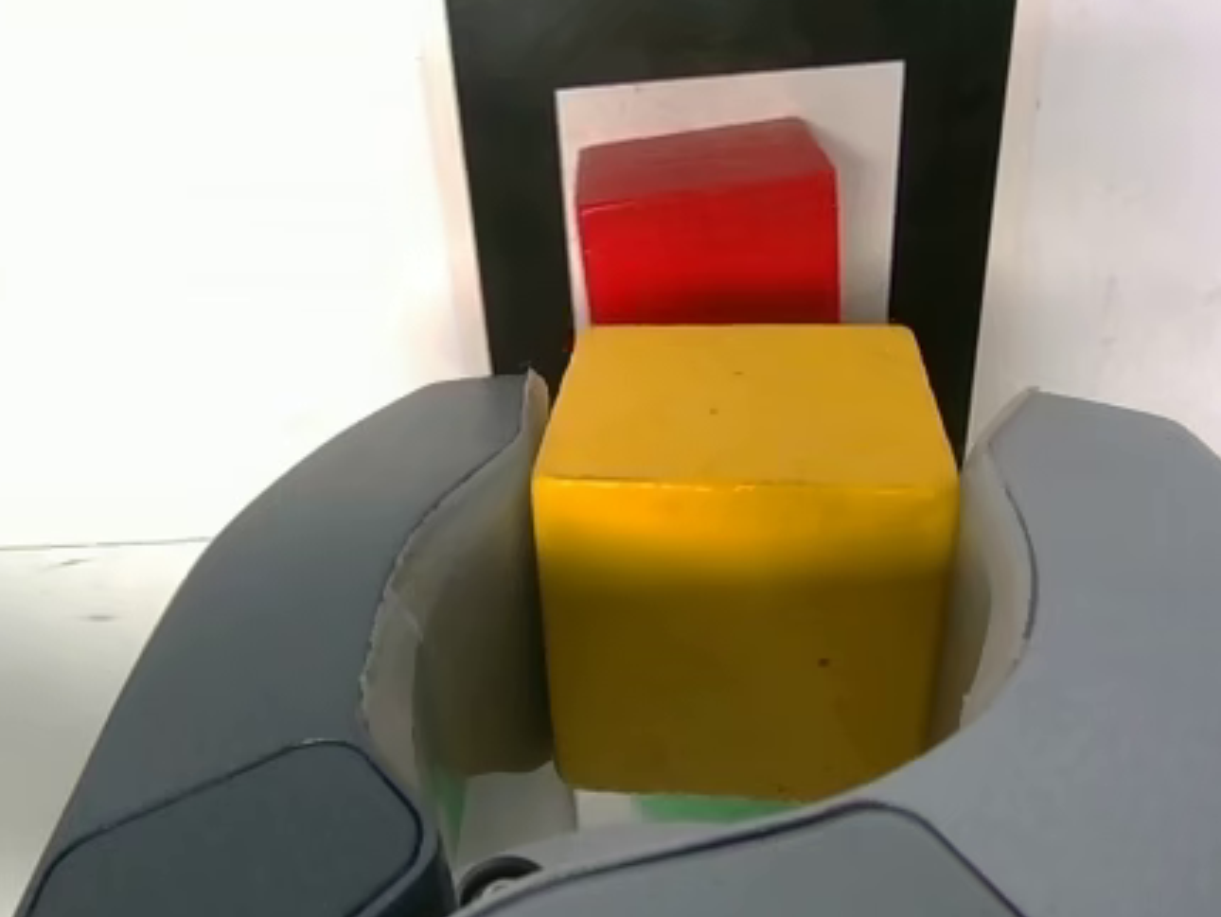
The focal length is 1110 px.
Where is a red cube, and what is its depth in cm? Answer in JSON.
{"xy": [705, 225], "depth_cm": 16.8}
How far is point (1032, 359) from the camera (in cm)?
22.1
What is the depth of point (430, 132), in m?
0.204
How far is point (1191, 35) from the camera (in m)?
0.189
